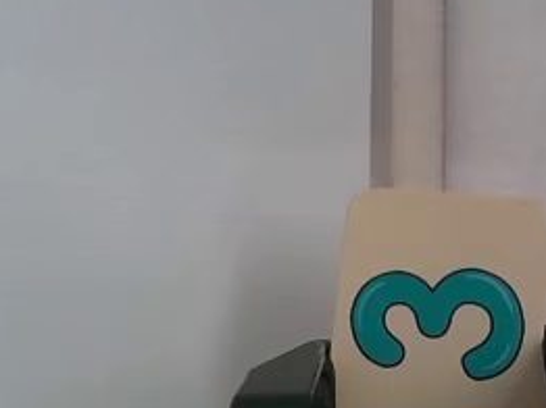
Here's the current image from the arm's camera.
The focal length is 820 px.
(1) Tell me the distance from the camera to the point at (x=186, y=332). [meters] Reply in plain English.
Solution: The camera is 0.130 m from the point at (x=186, y=332).
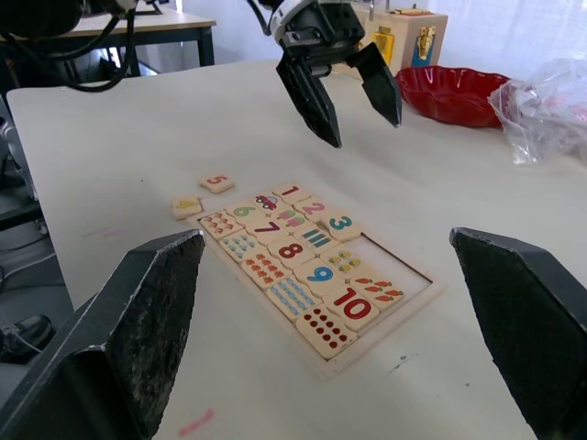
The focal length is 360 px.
(2) Tell me the distance from the camera to the point at (x=162, y=303). [meters] Reply in plain English.
Solution: The camera is 0.074 m from the point at (x=162, y=303).
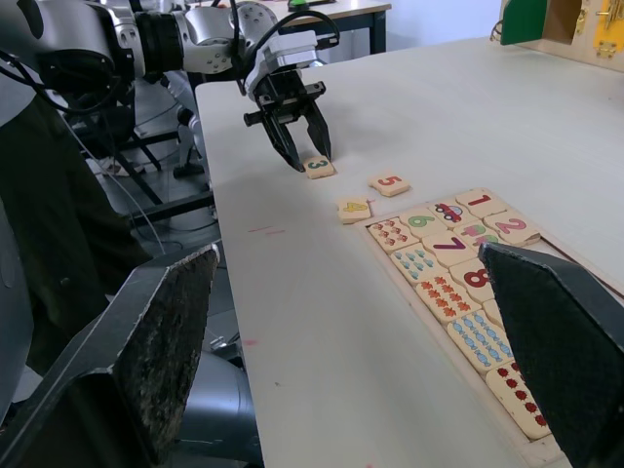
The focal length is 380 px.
(3) Tell me the distance from the camera to the point at (x=253, y=319). [meters] Reply in plain English.
Solution: The camera is 0.260 m from the point at (x=253, y=319).
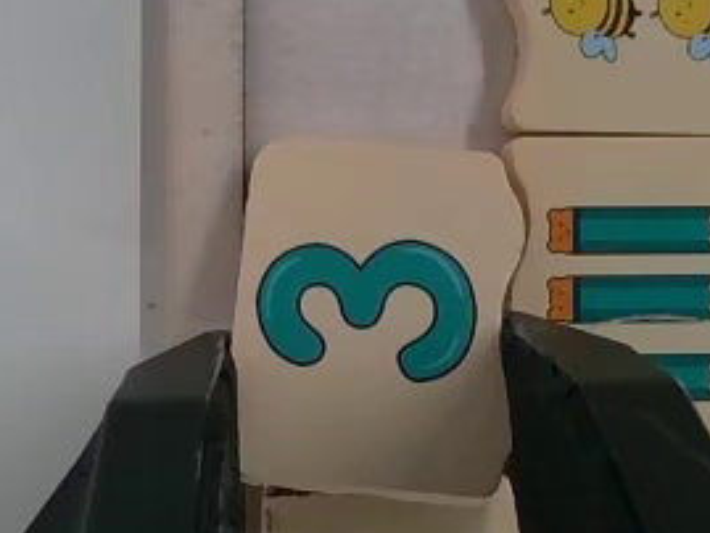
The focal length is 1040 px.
(4) Tell me the distance from the camera to the point at (x=167, y=117). [meters] Reply in plain English.
Solution: The camera is 0.110 m from the point at (x=167, y=117).
